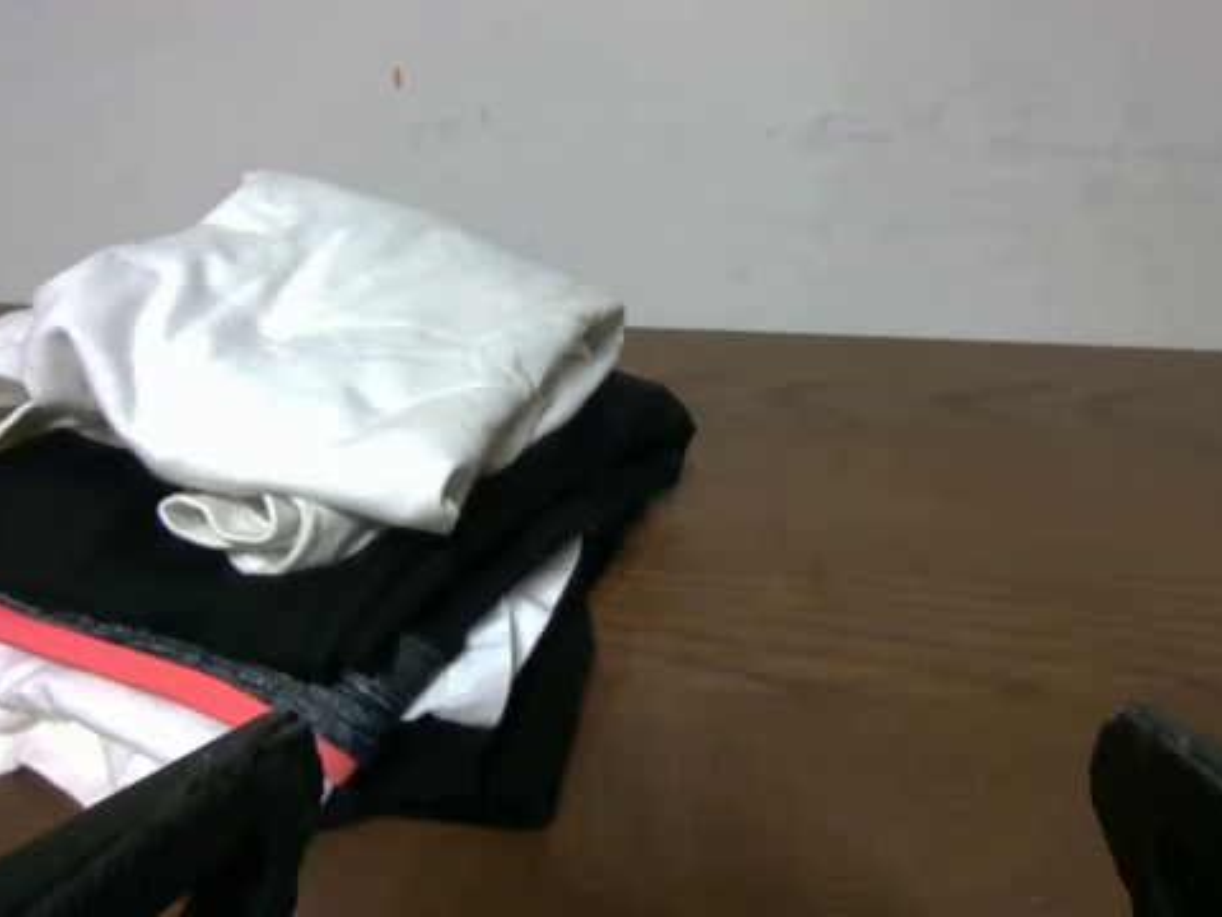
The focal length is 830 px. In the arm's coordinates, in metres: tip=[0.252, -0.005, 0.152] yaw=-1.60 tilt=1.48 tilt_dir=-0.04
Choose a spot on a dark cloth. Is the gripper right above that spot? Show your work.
Dark cloth: at (39, 526)
Spot straight below the gripper: below the image
Offset right in the image ≈ -0.196 m
Offset up in the image ≈ 0.134 m
Image right, in the arm's axes = (cos(yaw), sin(yaw)) = (cos(-1.60), sin(-1.60)) = (-0.029, -1.000)
Image up, in the arm's axes = (-sin(yaw), cos(yaw)) = (1.000, -0.029)
Move = offset right × image right + offset up × image up = -0.196 × (-0.029, -1.000) + 0.134 × (1.000, -0.029) = (0.140, 0.192) m
New position = tip + move = (0.252, -0.005) + (0.140, 0.192) = (0.392, 0.187) m
Distance to move = √(0.140² + 0.192²) = 0.238 m
Lined up (within 0.02 m)? 0.238 ≥ 0.02, so no
